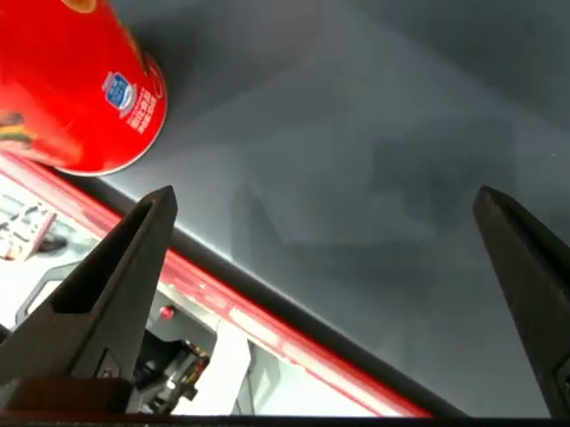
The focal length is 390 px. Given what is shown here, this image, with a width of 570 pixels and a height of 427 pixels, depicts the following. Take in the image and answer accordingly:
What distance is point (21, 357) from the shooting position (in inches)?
2.64

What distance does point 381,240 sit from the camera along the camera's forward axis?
172mm

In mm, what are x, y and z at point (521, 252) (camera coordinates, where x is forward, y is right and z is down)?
(94, 59, 10)

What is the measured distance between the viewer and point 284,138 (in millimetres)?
178

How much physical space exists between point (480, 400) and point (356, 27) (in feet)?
0.58

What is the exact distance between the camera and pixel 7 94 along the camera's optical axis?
11.2 centimetres

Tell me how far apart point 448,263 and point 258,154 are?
99mm

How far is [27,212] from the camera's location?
3.549 ft

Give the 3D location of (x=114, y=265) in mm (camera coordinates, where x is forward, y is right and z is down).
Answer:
(91, -40, 12)

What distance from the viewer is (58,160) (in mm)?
159

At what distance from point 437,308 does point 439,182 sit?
0.06 meters

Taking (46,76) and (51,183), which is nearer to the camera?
(46,76)

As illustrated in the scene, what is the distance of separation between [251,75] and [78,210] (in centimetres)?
10.4

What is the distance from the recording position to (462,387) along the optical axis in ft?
0.54

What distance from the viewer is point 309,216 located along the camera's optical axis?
0.17m

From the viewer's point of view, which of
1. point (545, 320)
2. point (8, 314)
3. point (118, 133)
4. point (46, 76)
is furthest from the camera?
point (8, 314)

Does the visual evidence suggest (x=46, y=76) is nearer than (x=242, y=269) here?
Yes

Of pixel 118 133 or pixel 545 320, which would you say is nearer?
pixel 545 320

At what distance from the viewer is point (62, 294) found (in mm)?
80

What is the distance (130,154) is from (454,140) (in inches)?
5.86

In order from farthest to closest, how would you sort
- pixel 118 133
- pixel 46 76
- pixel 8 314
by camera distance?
pixel 8 314 → pixel 118 133 → pixel 46 76

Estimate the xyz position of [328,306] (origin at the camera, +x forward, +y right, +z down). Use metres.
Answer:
(0.169, 0.019, 0.041)

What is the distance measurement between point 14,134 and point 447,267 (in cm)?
17.4
